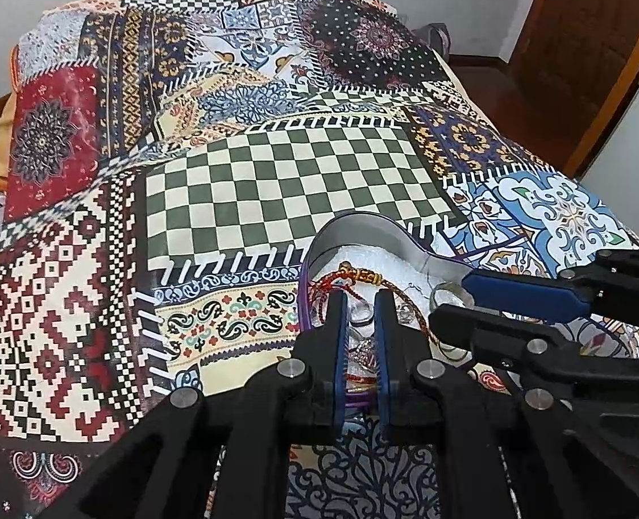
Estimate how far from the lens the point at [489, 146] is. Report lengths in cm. 29.8 centimetres
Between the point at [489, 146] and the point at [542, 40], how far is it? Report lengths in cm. 186.9 centimetres
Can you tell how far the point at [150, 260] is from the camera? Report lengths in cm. 18.0 centimetres
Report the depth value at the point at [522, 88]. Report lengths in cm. 164.8 centimetres
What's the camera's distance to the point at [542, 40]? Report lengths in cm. 137.1 centimetres
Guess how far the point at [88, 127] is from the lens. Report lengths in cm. 36.3 centimetres
